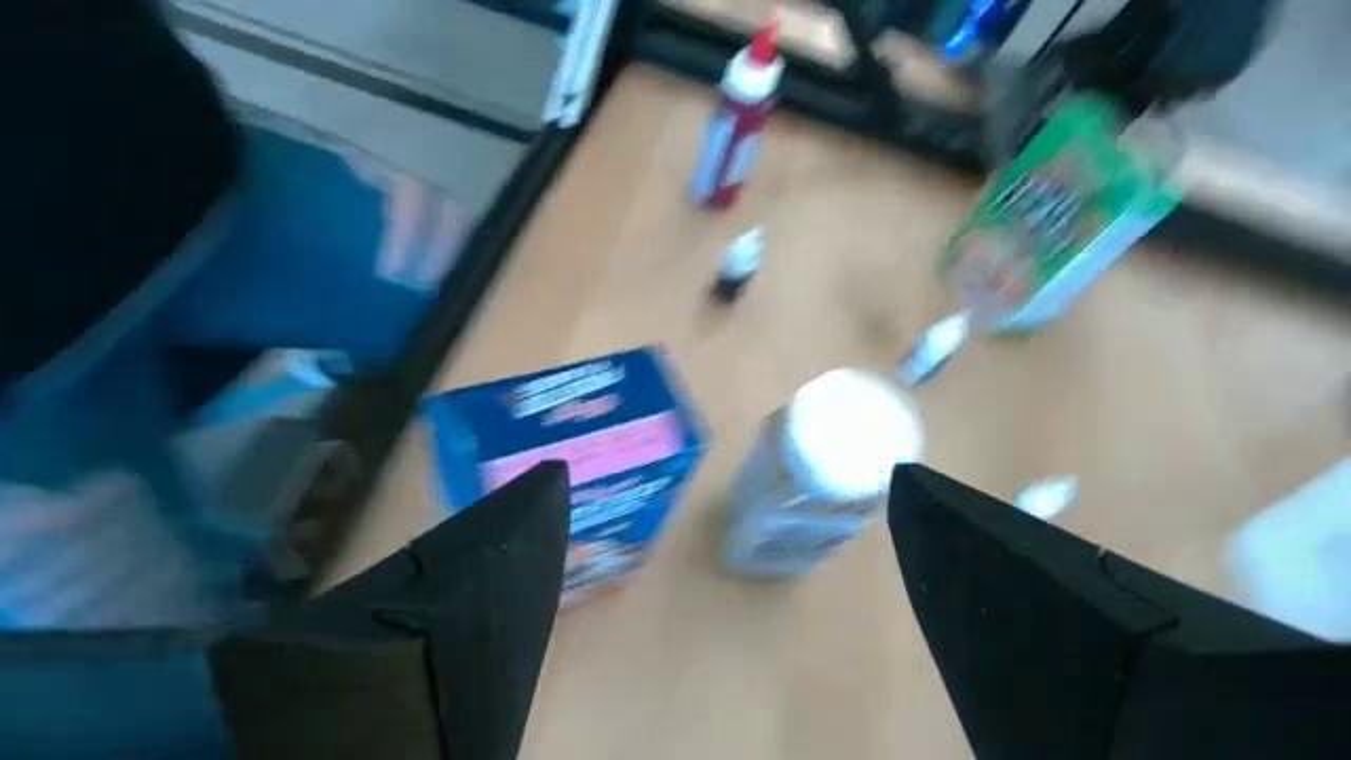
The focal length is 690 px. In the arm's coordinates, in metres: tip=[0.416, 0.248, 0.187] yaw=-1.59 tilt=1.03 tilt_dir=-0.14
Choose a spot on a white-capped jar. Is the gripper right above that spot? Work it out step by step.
White-capped jar: pixel (813, 469)
Where the gripper would land: (592, 730)
Offset right in the image ≈ 0.059 m
Offset up in the image ≈ 0.067 m
Image right, in the arm's axes = (cos(yaw), sin(yaw)) = (cos(-1.59), sin(-1.59)) = (-0.019, -1.000)
Image up, in the arm's axes = (-sin(yaw), cos(yaw)) = (1.000, -0.019)
Move = offset right · image right + offset up · image up = 0.059 · (-0.019, -1.000) + 0.067 · (1.000, -0.019) = (0.066, -0.060) m
Goal = tip + move = (0.416, 0.248) + (0.066, -0.060) = (0.482, 0.188) m
Distance to move = √(0.066² + (-0.060)²) = 0.089 m
Lined up (within 0.02 m)? 0.089 ≥ 0.02, so no
